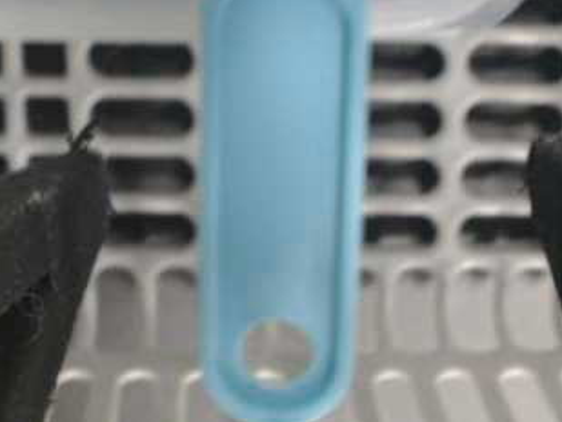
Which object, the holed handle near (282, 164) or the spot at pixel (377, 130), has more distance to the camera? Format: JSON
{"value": "spot at pixel (377, 130)"}
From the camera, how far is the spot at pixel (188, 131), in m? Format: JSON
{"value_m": 0.265}
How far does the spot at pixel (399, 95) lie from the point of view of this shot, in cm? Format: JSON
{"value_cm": 25.9}
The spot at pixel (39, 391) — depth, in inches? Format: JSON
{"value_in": 5.8}
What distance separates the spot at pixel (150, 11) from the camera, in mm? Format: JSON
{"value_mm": 182}
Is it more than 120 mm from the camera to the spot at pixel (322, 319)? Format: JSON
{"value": true}
